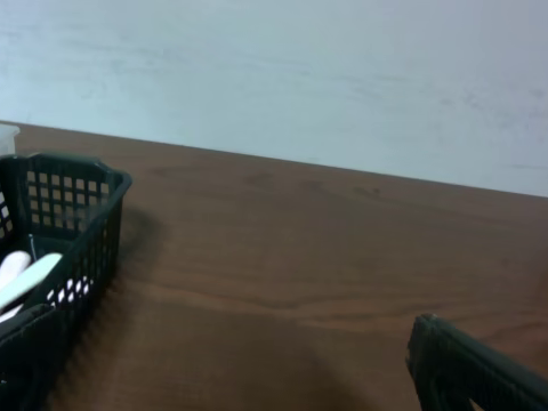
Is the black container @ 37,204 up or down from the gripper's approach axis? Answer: Down
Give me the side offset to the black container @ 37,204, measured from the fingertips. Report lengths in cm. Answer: Left: 19.7 cm
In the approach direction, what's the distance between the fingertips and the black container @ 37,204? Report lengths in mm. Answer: 260 mm
